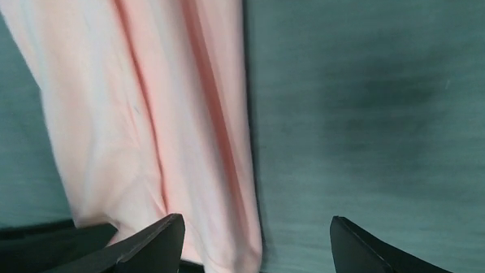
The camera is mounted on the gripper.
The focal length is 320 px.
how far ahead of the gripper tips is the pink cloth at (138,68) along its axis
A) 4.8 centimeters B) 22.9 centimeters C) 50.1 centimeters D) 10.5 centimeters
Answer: D
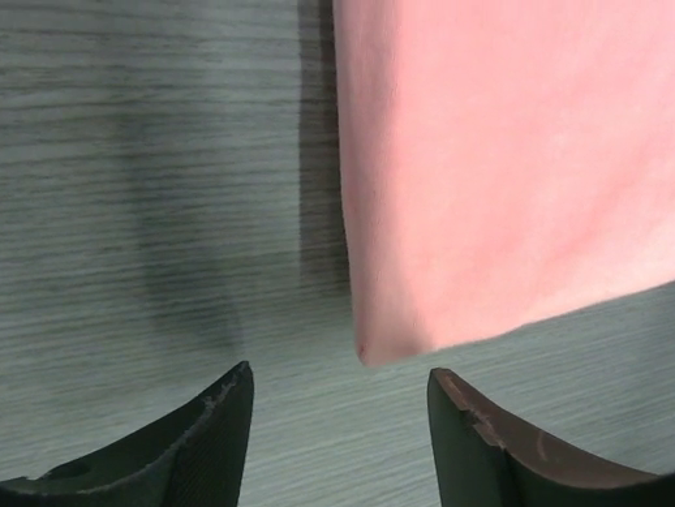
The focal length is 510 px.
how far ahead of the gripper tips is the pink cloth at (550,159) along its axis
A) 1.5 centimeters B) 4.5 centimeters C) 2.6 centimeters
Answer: B
